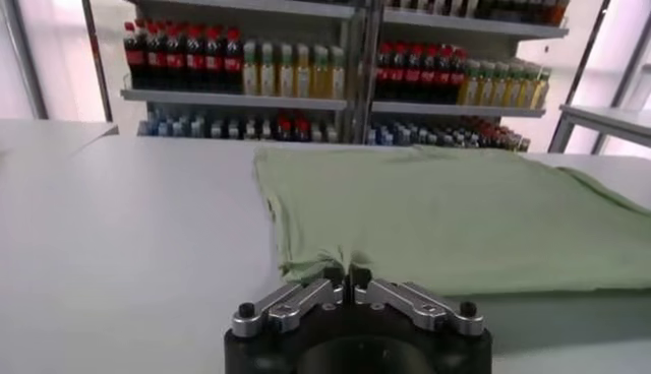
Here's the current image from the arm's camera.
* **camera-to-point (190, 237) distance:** 36.6 centimeters.
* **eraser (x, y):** Can't see any eraser.
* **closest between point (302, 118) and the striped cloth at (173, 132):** No striped cloth in this image.
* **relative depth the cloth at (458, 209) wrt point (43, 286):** 17.9 centimeters.
